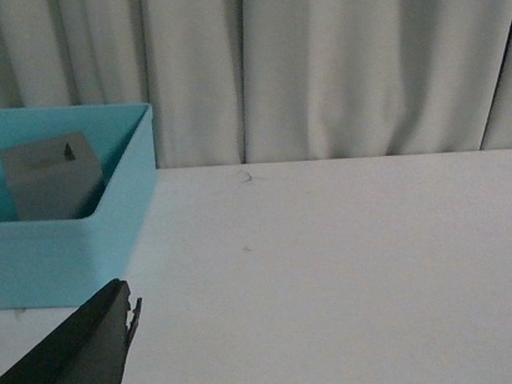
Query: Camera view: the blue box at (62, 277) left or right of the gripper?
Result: left
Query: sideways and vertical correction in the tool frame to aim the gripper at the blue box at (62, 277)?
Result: left by 19.0 cm, down by 22.8 cm
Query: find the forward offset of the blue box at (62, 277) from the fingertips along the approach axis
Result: ~25.2 cm
